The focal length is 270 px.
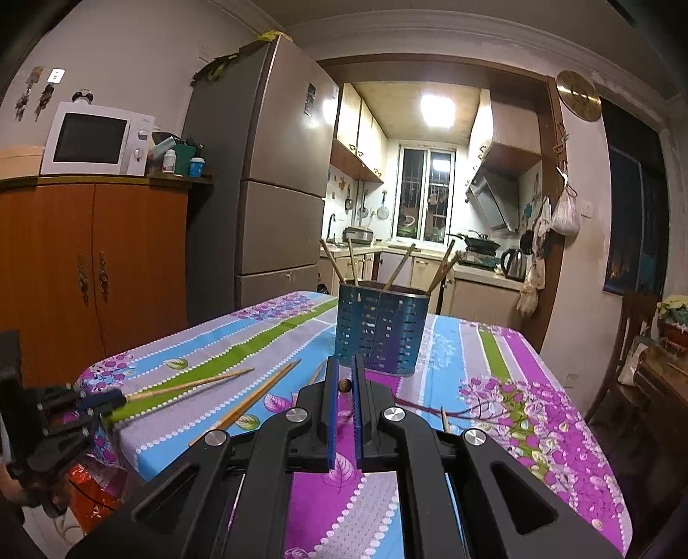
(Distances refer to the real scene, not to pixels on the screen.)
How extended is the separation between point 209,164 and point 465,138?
3.005 meters

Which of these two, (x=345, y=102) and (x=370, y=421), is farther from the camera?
(x=345, y=102)

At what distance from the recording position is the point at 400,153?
10.710 ft

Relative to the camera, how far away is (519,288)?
137.3cm

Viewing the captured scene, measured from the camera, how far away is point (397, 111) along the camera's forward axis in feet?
7.589

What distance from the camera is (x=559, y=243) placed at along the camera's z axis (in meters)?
1.032

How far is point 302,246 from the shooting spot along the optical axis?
4.010ft

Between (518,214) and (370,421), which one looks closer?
(370,421)

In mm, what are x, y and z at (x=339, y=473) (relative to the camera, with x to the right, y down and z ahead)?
(-3, 176, 215)

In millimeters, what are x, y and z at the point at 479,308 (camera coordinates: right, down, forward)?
(855, 101, 1495)

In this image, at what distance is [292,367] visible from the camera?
41.4 centimetres

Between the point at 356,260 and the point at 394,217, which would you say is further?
the point at 394,217

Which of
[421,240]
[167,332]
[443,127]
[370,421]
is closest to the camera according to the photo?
[370,421]

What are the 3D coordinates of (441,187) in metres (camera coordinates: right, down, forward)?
(1.348, -1.439, 3.234)

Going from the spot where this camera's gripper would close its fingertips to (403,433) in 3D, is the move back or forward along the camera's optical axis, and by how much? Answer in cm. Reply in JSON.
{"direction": "back", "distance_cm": 6.6}

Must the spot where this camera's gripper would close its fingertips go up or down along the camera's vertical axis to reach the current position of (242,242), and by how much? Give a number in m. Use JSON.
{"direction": "up", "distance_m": 0.214}

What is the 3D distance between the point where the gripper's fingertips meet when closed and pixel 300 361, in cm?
32.6

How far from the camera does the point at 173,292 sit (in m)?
0.888

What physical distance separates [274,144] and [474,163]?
6.878ft

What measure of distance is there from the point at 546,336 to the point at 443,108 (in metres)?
2.264

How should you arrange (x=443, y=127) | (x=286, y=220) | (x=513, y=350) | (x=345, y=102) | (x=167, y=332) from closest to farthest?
(x=513, y=350) < (x=167, y=332) < (x=286, y=220) < (x=345, y=102) < (x=443, y=127)

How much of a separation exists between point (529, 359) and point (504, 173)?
6.444 feet

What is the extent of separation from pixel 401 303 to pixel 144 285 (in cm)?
87.5

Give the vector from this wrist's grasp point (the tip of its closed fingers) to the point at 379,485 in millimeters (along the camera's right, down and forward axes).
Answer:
(34, 147, 73)

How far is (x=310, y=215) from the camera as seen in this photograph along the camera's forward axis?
122.3 centimetres

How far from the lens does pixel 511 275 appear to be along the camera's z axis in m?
1.500

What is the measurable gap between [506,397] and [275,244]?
3.118ft
